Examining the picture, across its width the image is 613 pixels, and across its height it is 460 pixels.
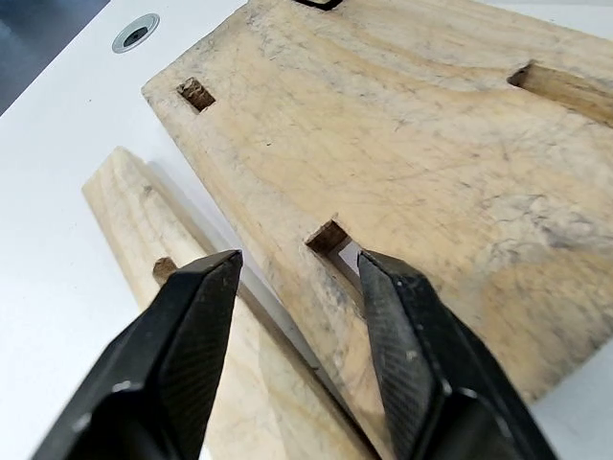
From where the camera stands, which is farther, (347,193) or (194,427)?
(347,193)

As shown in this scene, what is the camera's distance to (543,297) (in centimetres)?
8.1

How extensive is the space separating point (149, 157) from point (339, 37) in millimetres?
147

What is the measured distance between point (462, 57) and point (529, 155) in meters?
0.06

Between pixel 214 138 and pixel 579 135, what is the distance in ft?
0.50

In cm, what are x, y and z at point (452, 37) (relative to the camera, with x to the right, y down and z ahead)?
(7.1, -10.1, 14.2)

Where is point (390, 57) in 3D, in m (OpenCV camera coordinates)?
(0.042, -0.095, 0.148)

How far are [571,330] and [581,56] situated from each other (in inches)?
4.29

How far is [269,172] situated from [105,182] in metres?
0.12

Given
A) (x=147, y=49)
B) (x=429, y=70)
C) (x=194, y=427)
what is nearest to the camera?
(x=194, y=427)

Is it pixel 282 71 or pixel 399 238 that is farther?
pixel 282 71

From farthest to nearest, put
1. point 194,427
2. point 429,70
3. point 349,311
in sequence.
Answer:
point 429,70 → point 349,311 → point 194,427

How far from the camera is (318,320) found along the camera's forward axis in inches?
3.87

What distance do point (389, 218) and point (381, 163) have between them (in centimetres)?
2.5

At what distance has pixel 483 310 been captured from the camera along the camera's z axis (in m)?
0.08

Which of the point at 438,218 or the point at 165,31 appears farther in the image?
the point at 165,31

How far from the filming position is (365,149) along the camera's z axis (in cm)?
12.0

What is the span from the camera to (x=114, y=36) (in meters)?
0.31

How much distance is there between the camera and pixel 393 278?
7.1cm

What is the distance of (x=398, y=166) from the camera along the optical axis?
112 mm

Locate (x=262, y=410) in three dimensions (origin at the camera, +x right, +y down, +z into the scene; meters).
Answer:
(-0.015, 0.057, 0.099)

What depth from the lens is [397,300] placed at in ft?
0.22

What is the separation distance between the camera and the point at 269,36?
0.18 metres
